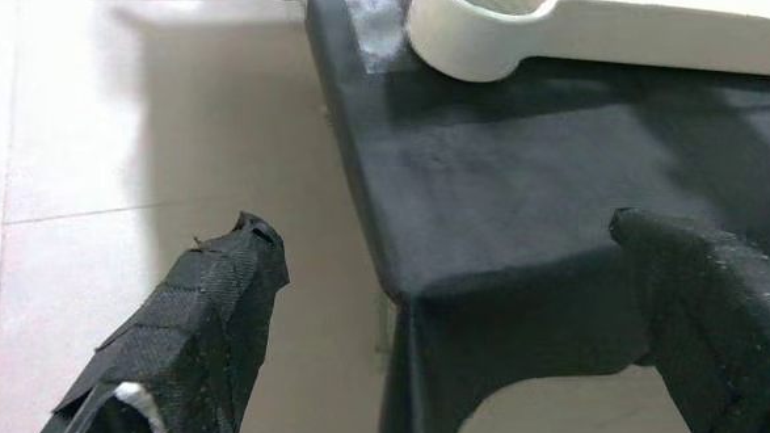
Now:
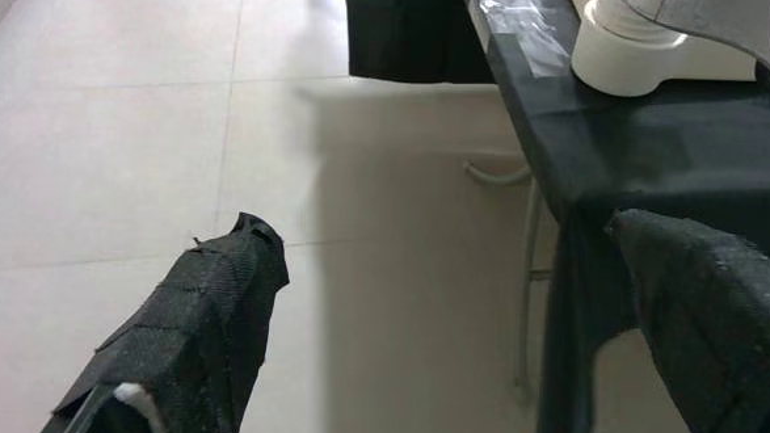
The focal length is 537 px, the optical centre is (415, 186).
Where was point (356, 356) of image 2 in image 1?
hidden
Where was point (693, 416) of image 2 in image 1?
on the gripper
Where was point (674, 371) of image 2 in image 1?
on the gripper
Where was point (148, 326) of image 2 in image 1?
on the gripper
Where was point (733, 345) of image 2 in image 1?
on the gripper
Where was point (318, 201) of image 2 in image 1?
[147, 155]
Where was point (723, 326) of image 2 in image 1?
on the gripper
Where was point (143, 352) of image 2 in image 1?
on the gripper
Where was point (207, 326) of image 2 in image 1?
on the gripper
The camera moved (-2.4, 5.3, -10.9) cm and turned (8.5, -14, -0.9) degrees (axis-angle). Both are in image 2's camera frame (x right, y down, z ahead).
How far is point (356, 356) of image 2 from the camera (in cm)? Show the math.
Same point in image 1: hidden, so can't triangulate
Depth ≈ 90.2 cm
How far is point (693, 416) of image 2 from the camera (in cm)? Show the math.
Same point in image 1: it moves with the camera, so can't triangulate
Depth ≈ 7.8 cm
